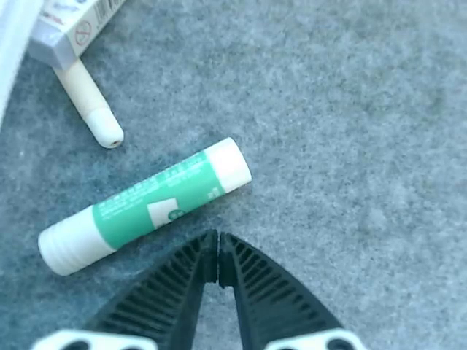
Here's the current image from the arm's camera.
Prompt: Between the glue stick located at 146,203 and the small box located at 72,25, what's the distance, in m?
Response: 0.075 meters

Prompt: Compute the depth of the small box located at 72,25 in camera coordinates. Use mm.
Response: 127 millimeters

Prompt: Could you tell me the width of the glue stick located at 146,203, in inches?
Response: 0.7 inches

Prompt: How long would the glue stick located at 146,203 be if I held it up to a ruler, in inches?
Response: 3.2 inches

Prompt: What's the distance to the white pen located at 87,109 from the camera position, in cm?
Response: 13.8 centimeters

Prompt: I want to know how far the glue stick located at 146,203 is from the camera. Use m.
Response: 0.122 meters

